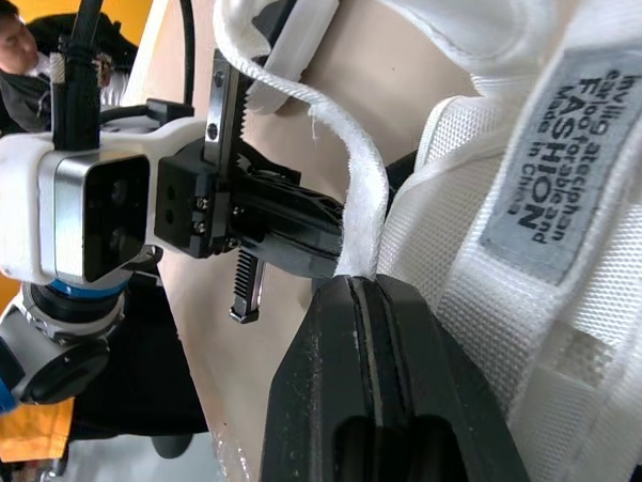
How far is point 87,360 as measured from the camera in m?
0.308

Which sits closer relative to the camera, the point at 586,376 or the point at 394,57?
the point at 586,376

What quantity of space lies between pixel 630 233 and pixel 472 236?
0.025 m

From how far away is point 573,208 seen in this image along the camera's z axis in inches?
2.80

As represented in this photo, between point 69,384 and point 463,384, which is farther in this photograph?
point 69,384

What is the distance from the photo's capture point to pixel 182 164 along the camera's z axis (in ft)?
0.542

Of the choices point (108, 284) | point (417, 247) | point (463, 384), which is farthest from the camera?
point (108, 284)

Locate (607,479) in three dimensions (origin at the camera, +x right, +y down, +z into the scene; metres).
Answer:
(0.046, 0.039, 0.066)

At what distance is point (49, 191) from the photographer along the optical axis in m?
0.124

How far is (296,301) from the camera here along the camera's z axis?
0.229m

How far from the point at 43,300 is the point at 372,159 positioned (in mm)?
255

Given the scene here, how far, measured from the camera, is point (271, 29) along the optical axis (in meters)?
0.237

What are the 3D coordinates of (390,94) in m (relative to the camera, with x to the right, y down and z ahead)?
(0.034, -0.072, 0.205)

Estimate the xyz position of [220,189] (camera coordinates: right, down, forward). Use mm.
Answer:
(-40, -20, 167)

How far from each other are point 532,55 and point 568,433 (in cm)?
7.9

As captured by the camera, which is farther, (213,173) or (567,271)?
(213,173)

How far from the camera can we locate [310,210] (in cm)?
16.1

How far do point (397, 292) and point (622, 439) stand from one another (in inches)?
1.68

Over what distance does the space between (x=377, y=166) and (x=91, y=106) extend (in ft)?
0.310

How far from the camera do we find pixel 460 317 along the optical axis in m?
0.079

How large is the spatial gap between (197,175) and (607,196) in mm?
134

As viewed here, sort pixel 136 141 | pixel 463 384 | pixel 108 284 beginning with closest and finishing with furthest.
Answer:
pixel 463 384, pixel 136 141, pixel 108 284

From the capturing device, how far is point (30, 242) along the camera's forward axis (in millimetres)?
127
